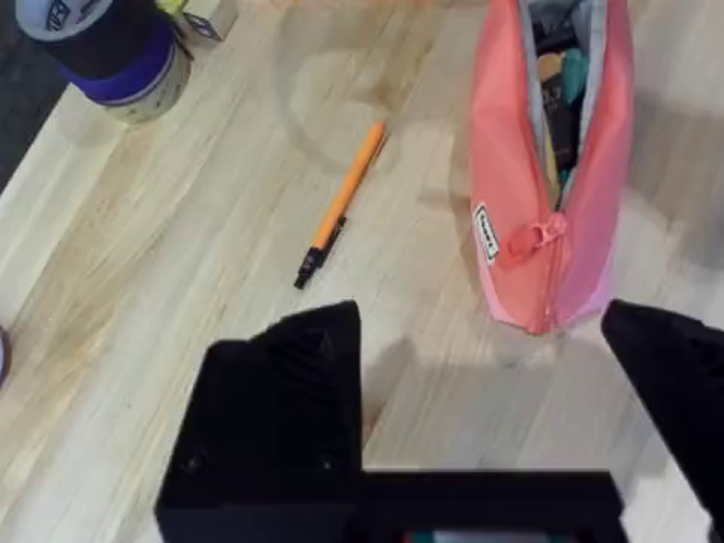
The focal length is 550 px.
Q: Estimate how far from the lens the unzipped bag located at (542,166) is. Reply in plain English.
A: It's roughly 31.4 cm from the lens.
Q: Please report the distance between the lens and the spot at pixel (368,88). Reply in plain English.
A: 44.8 cm.
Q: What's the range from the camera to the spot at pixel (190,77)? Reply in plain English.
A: Somewhere near 49.2 cm.
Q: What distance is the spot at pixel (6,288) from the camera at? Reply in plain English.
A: It's about 47.5 cm away.
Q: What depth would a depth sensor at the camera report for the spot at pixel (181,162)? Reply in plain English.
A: Its depth is about 47.0 cm.
